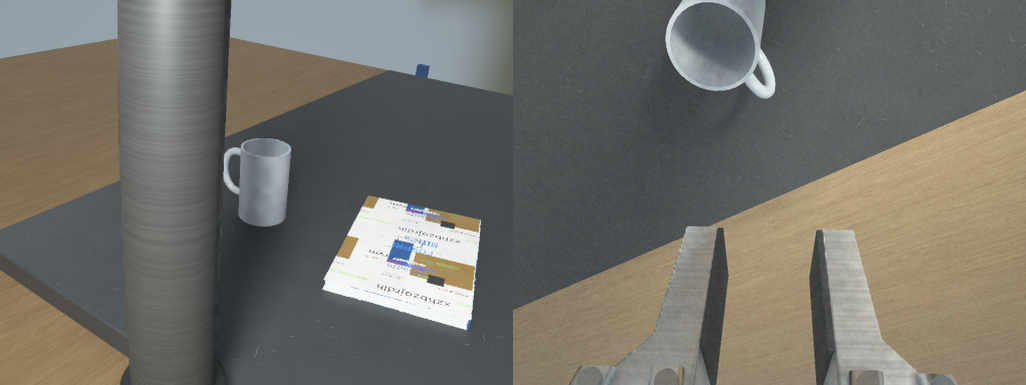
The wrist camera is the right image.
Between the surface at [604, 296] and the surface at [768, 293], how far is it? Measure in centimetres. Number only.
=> 107.0
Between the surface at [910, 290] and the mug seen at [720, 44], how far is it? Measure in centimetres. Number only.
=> 224.8
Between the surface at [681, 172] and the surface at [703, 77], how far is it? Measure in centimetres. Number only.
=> 20.4
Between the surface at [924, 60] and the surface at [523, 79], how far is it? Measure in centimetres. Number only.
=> 41.2
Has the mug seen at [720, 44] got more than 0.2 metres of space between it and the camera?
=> yep
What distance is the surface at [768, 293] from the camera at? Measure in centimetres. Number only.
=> 234.3
